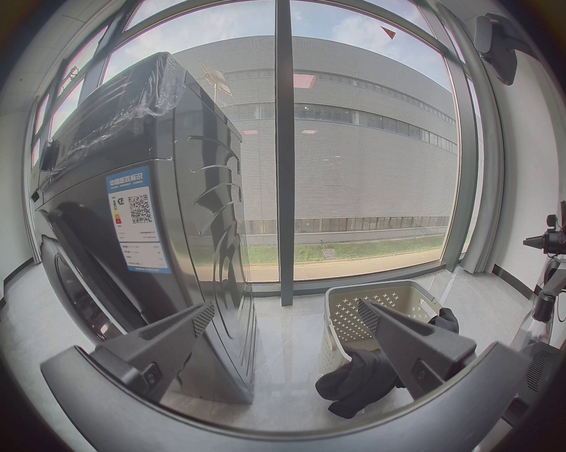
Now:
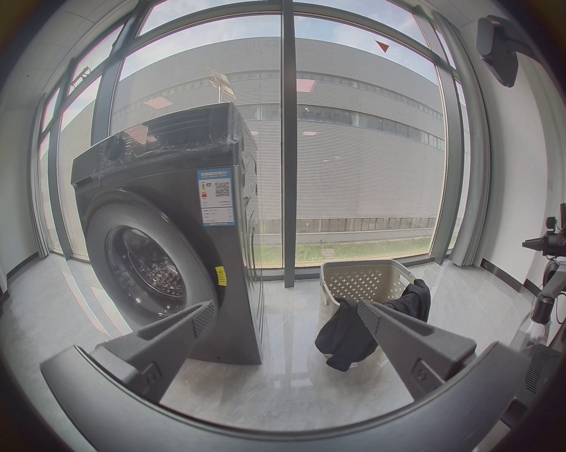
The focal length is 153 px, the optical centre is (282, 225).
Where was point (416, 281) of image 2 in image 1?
[442, 310]
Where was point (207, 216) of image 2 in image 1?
[128, 255]
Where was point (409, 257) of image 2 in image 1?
[419, 265]
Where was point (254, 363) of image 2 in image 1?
[243, 402]
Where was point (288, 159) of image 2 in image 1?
[283, 154]
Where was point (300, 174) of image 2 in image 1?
[299, 174]
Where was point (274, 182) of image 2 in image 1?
[267, 183]
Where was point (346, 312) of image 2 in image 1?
[359, 370]
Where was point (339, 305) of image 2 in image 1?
[349, 359]
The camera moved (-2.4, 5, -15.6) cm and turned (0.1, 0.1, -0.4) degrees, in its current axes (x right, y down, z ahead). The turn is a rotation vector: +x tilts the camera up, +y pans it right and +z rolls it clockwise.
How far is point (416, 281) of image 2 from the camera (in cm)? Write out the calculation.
Same point in image 1: (442, 310)
Lens distortion: too large to triangulate
Depth ≈ 43.8 cm
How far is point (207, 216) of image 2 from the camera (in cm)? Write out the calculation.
Same point in image 1: (128, 255)
Lens distortion: too large to triangulate
Depth ≈ 28.0 cm
